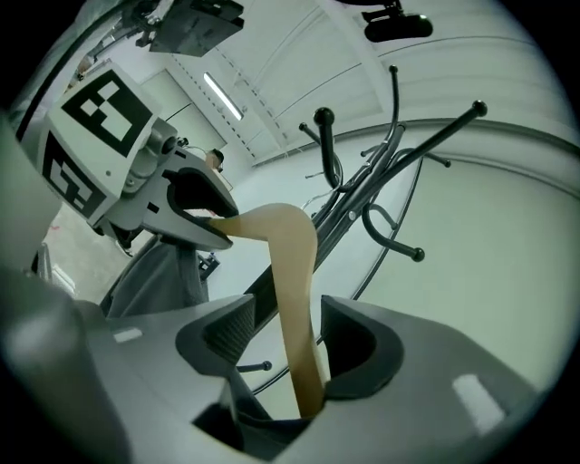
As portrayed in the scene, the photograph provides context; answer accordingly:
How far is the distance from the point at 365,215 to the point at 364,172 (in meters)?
0.068

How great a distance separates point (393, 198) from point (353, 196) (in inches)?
27.81

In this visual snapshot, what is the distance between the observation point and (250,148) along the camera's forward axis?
343.1cm

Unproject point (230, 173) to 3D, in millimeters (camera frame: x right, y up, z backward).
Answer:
(-1699, 1611, -3633)

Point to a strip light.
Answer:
(222,95)

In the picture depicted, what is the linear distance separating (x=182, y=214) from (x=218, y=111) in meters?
4.341

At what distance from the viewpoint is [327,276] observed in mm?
587

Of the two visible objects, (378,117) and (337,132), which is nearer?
(378,117)

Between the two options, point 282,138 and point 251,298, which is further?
point 282,138

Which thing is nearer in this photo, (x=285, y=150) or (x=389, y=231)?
(x=389, y=231)

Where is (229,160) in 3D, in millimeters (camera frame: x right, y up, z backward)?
(-1680, 1927, -3456)

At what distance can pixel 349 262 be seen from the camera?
0.574 metres

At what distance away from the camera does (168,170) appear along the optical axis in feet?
0.316

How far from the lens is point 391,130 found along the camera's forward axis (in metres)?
0.220

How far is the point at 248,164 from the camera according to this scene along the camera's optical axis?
3.797m

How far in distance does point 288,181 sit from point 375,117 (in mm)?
1154

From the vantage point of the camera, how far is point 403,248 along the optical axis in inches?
6.35

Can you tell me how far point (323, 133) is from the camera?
12.5 centimetres
